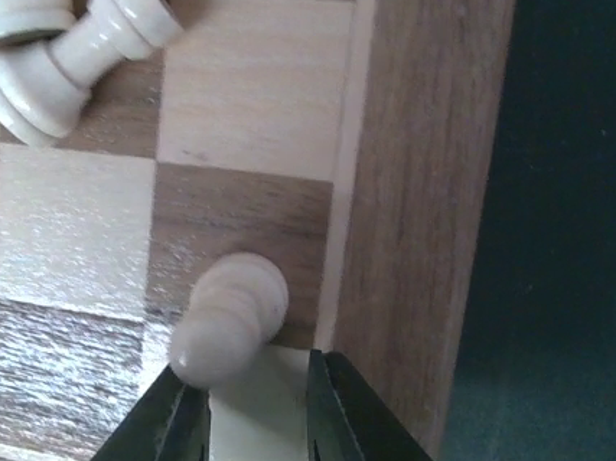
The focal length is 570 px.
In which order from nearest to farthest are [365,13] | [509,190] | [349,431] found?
[349,431] → [365,13] → [509,190]

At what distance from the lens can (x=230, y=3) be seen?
90 millimetres

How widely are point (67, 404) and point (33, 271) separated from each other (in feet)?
0.086

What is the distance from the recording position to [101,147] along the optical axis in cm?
9.6

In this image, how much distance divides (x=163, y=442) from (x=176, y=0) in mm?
68

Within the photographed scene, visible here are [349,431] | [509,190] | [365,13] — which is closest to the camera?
[349,431]

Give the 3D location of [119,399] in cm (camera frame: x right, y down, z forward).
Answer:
(-3.5, 3.2, 10.4)

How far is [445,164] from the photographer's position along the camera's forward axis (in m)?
0.093

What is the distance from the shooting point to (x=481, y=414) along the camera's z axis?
0.416ft

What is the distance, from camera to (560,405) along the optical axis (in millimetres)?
125

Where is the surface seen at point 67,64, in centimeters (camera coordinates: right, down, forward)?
(-3.7, -2.5, 8.1)

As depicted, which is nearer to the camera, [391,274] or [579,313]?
[391,274]

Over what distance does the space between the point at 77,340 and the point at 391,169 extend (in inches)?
2.55

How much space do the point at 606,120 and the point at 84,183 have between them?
10.0 centimetres

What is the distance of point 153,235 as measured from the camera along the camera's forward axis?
0.321 feet

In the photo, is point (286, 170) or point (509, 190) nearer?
point (286, 170)

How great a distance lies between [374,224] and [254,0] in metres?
0.042

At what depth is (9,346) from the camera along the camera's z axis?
0.104 m

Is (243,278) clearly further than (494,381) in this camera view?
No

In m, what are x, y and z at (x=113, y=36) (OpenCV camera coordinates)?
(-0.029, -0.029, 0.081)

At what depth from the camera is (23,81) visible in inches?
3.10

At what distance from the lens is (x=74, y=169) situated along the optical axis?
0.097 metres
